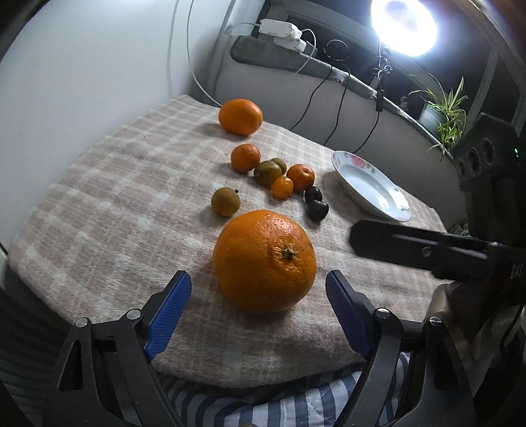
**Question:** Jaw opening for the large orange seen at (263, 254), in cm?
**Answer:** I'd put it at 6.3 centimetres.

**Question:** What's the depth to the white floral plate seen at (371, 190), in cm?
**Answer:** 34.6 centimetres, roughly.

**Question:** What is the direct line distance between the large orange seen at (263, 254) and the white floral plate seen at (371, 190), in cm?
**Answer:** Straight line: 32.9 centimetres.

